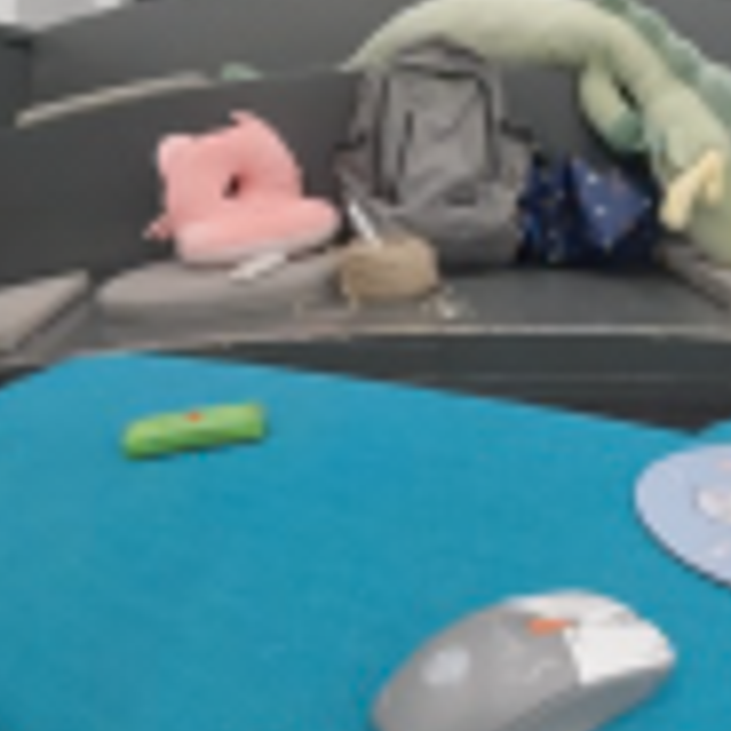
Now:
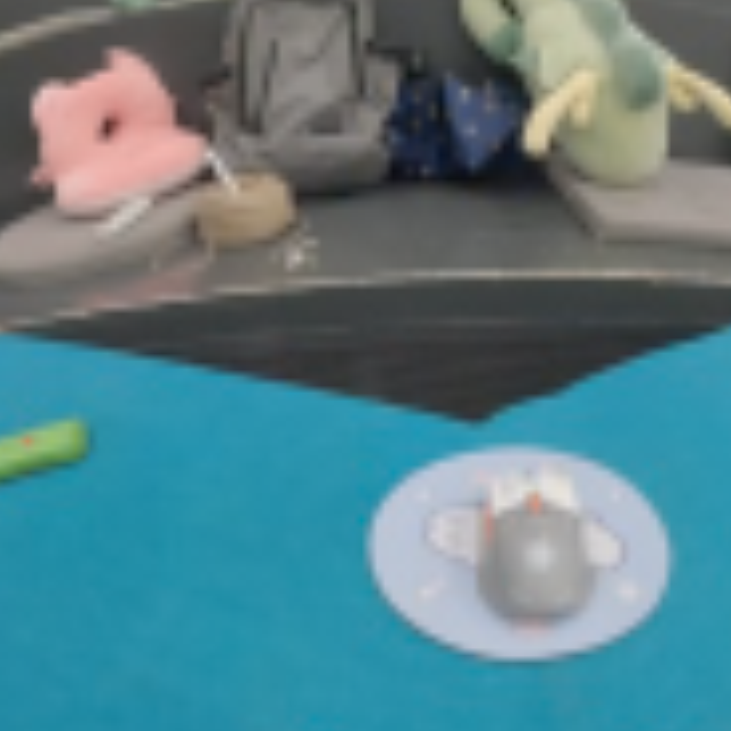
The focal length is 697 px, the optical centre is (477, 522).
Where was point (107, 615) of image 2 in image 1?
[322, 572]
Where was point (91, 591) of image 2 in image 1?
[295, 550]
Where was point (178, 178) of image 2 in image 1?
[310, 240]
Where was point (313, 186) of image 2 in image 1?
[450, 258]
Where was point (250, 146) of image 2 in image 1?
[386, 212]
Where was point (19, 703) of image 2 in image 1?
[200, 659]
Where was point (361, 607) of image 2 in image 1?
[642, 567]
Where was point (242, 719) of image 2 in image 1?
hidden
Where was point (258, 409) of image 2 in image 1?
[457, 411]
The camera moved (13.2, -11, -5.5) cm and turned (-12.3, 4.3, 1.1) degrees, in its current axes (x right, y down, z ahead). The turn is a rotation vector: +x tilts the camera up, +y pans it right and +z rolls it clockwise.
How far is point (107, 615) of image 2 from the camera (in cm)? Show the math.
Match in image 1: (322, 572)
Lens distortion: too large to triangulate
Depth ≈ 40.7 cm
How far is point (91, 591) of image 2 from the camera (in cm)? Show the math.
Match in image 1: (295, 550)
Lens distortion: too large to triangulate
Depth ≈ 42.1 cm
